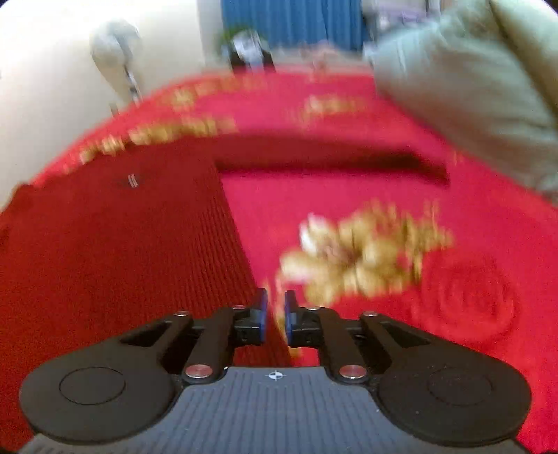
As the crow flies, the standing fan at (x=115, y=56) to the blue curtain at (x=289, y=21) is 1.592 m.
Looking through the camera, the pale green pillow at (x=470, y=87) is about 0.390 m away.
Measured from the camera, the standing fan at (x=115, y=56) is 1.370 m away.
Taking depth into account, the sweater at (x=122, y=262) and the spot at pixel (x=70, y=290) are 0.082 m apart.
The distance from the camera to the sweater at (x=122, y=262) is 0.269 m.
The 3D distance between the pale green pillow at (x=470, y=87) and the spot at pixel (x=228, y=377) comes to 0.661 m.
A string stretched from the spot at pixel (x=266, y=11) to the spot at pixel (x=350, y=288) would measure 2.698 m.
